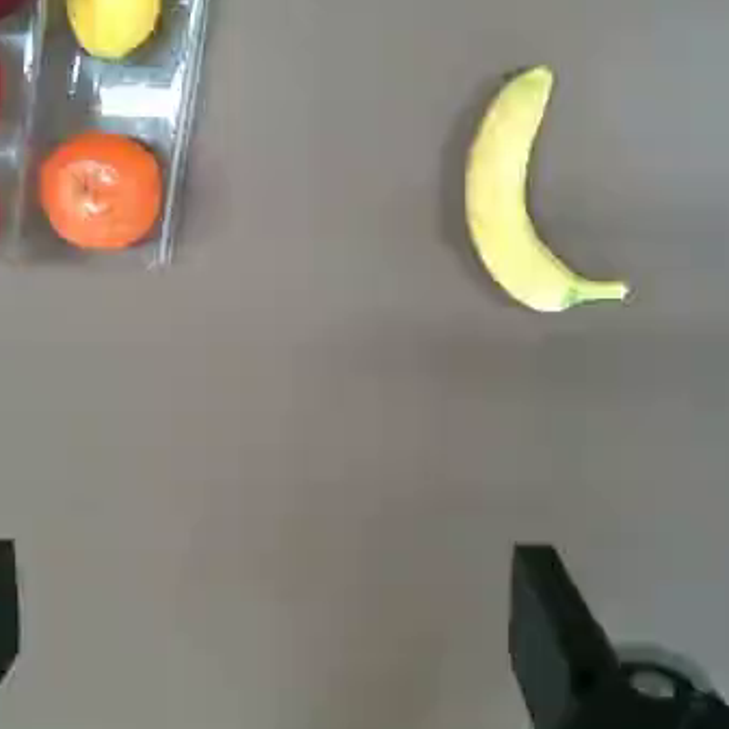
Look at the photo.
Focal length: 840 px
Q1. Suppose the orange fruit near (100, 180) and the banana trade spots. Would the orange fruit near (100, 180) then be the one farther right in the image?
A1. Yes.

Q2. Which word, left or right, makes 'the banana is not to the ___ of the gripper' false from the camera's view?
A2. Right.

